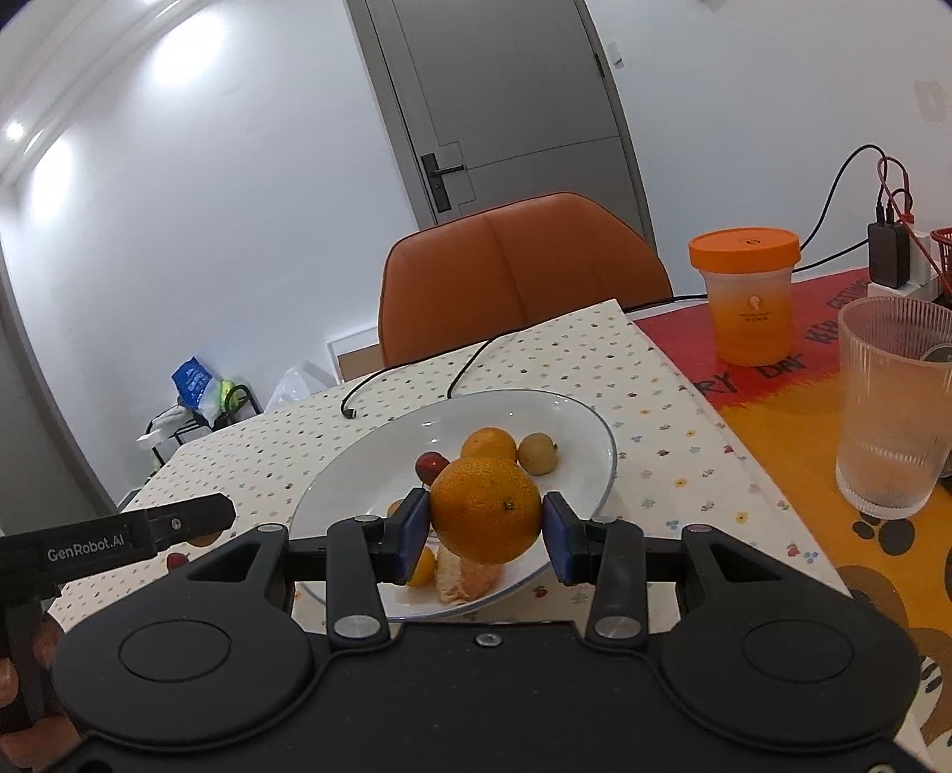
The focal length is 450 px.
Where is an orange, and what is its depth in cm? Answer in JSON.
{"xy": [484, 503], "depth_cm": 12.3}
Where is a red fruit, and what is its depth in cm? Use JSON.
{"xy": [428, 462], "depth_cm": 30.5}
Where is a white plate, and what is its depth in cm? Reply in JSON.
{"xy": [372, 473], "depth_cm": 32.2}
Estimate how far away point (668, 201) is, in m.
1.38
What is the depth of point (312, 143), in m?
1.46
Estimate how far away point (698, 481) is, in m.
0.24
